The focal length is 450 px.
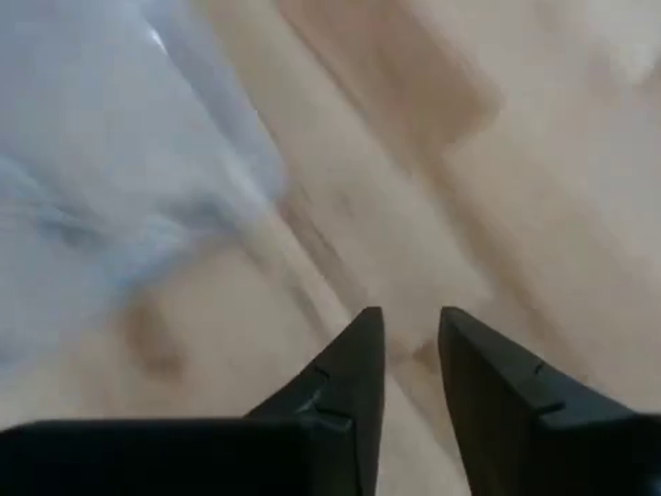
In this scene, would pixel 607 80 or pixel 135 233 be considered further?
pixel 135 233

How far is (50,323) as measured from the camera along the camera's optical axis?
0.569 feet

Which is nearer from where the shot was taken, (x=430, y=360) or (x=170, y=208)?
(x=430, y=360)

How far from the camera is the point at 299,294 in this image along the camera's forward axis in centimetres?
15.7

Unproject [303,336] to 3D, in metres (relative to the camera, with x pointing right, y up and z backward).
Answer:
(-0.009, -0.030, -0.155)

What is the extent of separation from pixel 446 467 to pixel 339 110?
0.13 meters

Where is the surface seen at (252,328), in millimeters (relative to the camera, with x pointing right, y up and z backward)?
(-27, -28, -159)

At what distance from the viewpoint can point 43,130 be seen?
18.6cm

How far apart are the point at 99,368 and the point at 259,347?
0.194 feet

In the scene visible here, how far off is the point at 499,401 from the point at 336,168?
110 mm

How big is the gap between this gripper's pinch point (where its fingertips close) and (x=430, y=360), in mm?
44

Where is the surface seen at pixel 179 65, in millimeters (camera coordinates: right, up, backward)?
(-58, 70, -178)

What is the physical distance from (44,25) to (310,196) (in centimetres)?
13.4

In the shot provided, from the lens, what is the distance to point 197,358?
0.16 meters

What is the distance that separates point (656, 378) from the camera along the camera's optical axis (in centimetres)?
13.2

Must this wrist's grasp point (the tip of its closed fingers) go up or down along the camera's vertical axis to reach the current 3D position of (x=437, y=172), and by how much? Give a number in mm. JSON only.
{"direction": "up", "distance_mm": 45}

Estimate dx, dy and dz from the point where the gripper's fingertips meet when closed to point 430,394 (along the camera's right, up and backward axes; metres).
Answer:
(0.011, -0.030, -0.037)

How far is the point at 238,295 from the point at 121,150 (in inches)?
2.88

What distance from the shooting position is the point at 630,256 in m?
0.14

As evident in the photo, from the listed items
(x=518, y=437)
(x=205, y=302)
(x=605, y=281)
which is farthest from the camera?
(x=205, y=302)

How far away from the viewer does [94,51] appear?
7.33 inches

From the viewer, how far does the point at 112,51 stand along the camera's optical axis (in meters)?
0.18

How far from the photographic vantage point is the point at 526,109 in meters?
0.15

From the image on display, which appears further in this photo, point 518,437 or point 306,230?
point 306,230

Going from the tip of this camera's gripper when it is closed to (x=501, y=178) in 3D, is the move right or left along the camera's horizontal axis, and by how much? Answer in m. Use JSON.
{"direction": "right", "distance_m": 0.037}

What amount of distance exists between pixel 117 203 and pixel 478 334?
0.14 meters

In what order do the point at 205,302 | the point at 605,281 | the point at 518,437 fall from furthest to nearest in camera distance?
the point at 205,302
the point at 605,281
the point at 518,437
